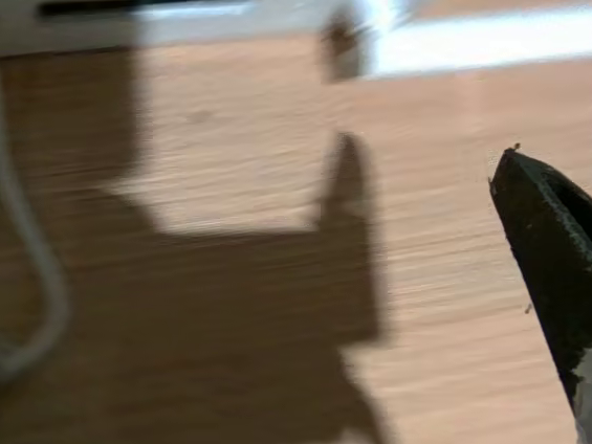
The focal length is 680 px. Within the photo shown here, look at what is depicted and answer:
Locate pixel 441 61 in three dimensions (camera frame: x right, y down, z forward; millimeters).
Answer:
(34, -39, 170)

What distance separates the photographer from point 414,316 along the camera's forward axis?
18.0cm

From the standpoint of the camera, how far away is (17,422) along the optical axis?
147 mm

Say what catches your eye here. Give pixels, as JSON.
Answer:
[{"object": "thin white cord", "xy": [16, 204]}]

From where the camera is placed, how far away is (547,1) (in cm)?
21.3

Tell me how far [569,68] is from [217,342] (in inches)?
5.05

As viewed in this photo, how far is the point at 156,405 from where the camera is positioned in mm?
159

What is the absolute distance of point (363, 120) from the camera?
18.5 cm

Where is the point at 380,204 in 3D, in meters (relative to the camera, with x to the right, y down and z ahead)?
(0.021, -0.005, 0.182)

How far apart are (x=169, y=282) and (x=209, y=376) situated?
2.5 cm

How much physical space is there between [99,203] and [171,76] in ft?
0.13

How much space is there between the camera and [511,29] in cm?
17.4

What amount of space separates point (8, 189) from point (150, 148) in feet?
0.12

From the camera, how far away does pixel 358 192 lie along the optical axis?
181mm

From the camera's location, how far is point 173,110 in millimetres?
174
